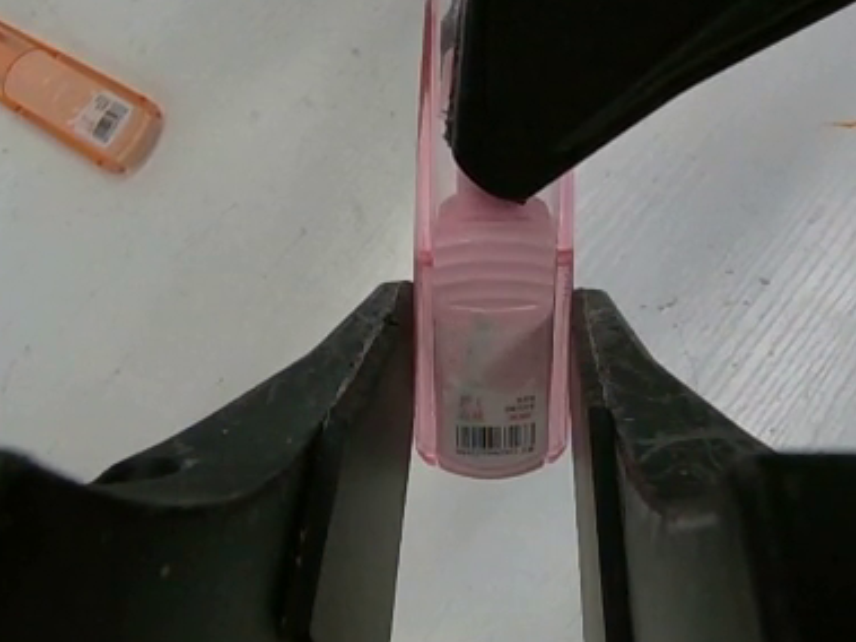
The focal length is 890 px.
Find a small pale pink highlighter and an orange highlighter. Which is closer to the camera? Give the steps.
Small pale pink highlighter: pixel (491, 258), depth ≈ 13.7 cm
Orange highlighter: pixel (105, 120), depth ≈ 28.5 cm
Depths: 13.7 < 28.5
Answer: small pale pink highlighter
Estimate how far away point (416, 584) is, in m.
0.274
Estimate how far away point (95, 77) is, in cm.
29.0
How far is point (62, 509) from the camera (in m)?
0.042
